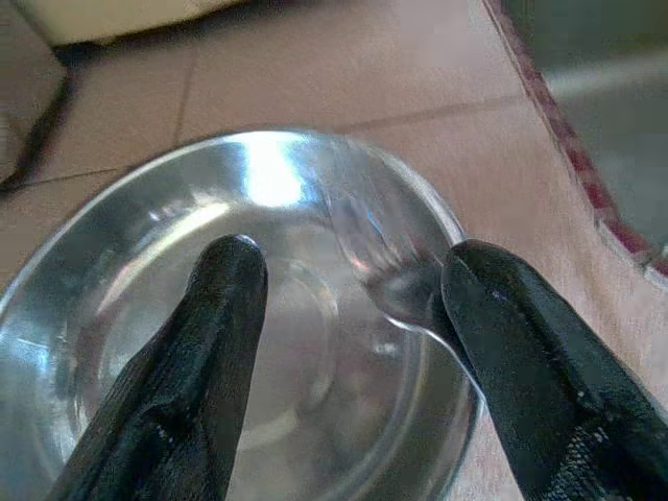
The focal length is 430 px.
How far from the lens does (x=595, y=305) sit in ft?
0.490

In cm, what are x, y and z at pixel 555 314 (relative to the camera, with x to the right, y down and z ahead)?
(3.6, 1.1, 6.9)

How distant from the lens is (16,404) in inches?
6.02

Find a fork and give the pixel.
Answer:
[386,262]

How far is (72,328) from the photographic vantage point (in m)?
0.175

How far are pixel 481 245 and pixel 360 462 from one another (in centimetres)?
8.1

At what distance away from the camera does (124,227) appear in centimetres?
18.8

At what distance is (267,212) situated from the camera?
0.625 ft

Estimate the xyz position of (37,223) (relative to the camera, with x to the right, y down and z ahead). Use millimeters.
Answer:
(-163, -13, 225)

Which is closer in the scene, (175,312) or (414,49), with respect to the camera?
(175,312)

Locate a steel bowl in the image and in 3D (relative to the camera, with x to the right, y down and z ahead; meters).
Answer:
[137, 314], at (-0.088, 0.029, 0.181)

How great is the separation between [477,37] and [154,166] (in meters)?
0.189

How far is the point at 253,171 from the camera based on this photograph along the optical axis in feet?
0.609

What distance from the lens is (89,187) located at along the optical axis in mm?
232

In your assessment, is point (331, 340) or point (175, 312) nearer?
point (175, 312)

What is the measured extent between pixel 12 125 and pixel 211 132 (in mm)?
97

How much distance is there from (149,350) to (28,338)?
0.137 meters

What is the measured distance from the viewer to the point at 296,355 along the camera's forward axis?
159 mm
